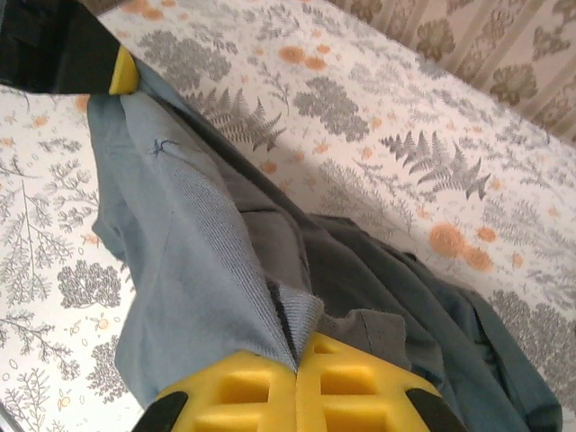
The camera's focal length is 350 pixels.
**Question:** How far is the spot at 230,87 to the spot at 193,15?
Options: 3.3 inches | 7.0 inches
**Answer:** 7.0 inches

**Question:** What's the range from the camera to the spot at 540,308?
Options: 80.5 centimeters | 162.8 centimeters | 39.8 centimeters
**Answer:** 39.8 centimeters

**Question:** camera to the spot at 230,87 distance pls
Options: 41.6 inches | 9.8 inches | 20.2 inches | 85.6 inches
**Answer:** 20.2 inches

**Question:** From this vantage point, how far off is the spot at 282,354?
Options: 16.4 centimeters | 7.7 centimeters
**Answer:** 7.7 centimeters

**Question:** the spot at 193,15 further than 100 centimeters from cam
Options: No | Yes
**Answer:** No

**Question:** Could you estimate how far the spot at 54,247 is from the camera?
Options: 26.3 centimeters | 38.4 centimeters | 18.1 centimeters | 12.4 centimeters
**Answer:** 38.4 centimeters

